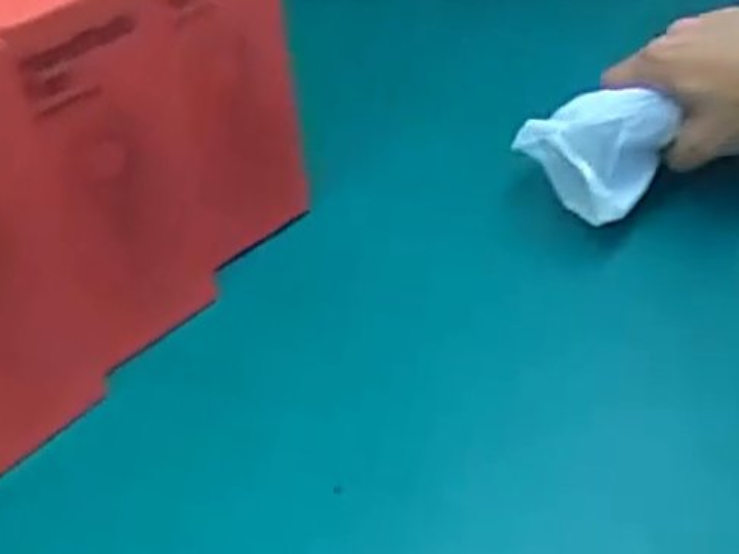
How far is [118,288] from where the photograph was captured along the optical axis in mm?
500

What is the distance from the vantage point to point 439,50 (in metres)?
1.096

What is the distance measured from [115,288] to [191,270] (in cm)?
5.2

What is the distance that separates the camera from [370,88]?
115.9cm

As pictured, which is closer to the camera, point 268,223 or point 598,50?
point 268,223

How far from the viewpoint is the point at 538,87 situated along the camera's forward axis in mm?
1153

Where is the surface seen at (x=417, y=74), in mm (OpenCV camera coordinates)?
(51, -218, 1129)

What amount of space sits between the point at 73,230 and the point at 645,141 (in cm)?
30.7

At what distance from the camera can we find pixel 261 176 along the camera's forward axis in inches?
22.13

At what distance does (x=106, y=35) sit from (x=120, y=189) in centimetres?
8.3

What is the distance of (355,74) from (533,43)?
0.194 m

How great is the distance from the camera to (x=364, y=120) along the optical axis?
1.210m

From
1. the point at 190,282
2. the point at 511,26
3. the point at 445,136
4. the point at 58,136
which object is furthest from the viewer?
the point at 445,136

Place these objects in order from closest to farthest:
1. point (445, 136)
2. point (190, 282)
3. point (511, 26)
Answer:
point (190, 282), point (511, 26), point (445, 136)

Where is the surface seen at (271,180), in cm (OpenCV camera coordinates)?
(-5.3, -5.2, 56.7)

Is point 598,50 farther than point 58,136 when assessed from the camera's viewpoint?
Yes

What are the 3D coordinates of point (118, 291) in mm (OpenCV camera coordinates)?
(-119, 7, 500)

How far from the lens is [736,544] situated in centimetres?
68.0

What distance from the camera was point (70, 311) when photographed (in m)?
0.473

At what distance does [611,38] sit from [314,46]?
0.308 m

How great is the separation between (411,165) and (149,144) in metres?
0.761

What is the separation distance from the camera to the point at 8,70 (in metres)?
0.399
